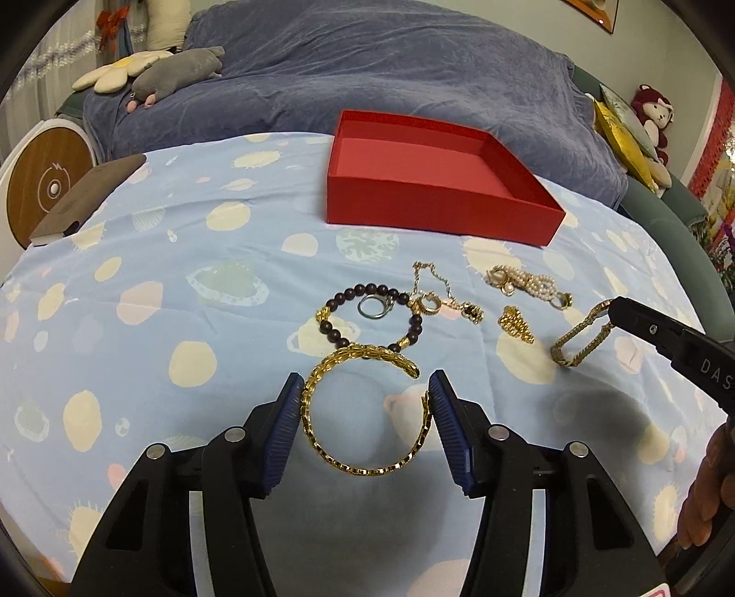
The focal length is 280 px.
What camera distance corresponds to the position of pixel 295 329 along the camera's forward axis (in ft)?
0.581

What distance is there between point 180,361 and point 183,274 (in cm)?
7.8

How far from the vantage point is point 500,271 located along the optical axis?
0.742ft

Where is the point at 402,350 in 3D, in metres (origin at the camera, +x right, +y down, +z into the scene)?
(0.021, 0.026, 0.178)

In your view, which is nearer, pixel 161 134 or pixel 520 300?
pixel 520 300

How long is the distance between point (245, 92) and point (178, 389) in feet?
3.001

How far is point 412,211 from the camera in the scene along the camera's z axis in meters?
0.238

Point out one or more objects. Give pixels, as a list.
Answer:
- gold bangle (368, 413)
- dark bead bracelet (334, 335)
- open red box (437, 184)
- gold watch (581, 338)

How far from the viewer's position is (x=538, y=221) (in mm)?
242

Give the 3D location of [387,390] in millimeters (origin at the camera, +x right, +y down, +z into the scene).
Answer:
(11, 47, 161)

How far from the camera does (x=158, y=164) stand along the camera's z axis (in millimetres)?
313

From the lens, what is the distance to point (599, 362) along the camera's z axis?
0.618 ft

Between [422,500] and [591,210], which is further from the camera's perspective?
[591,210]

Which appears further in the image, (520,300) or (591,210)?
(591,210)

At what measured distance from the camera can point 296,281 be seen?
0.656ft

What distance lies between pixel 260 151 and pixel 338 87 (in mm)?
557

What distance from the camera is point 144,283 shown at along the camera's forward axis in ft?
0.594

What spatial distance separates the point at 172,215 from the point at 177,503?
0.282 meters
